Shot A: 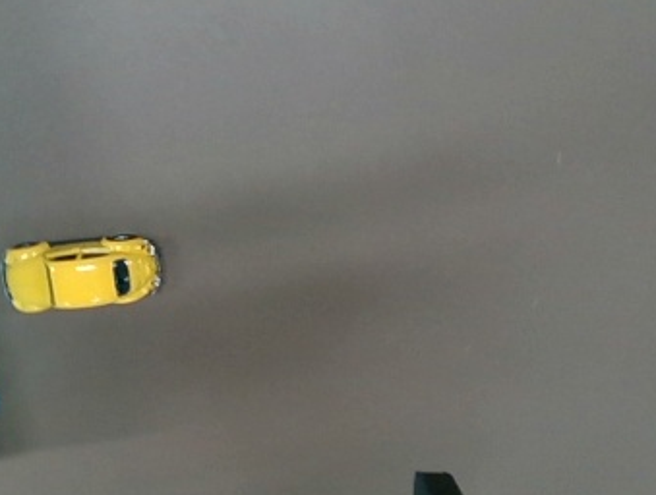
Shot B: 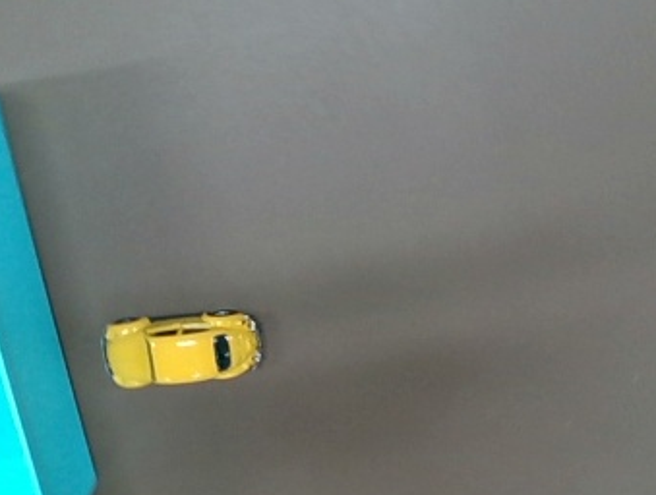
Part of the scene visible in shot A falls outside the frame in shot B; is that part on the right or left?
Right
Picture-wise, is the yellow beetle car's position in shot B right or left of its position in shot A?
Right
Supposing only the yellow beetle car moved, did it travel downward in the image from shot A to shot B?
Yes
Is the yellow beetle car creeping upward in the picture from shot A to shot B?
No
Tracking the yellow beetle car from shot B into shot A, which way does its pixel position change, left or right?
Left
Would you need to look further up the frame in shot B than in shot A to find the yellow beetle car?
No
